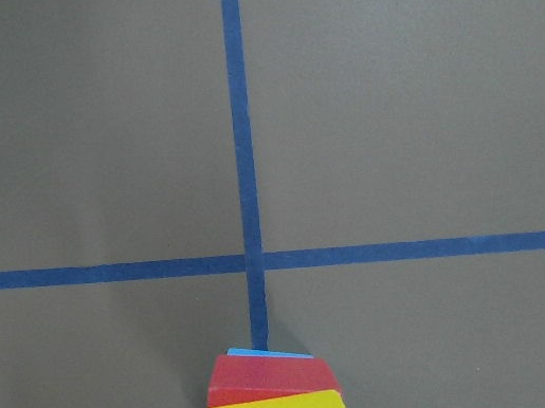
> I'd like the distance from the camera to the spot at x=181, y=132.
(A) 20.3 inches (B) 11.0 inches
(B)
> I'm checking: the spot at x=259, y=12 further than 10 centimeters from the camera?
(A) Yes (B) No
(A)
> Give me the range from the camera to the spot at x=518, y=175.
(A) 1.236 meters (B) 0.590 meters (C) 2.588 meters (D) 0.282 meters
(D)
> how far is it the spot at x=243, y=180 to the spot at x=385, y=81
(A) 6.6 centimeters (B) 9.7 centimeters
(B)
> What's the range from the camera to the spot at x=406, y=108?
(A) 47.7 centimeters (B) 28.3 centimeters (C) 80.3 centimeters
(B)
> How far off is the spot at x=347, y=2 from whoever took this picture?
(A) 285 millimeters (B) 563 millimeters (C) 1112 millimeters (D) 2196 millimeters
(A)
